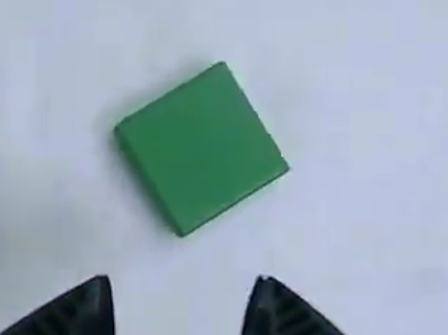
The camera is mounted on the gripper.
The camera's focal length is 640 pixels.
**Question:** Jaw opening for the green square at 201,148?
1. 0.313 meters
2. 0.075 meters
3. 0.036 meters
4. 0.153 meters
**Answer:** 3. 0.036 meters

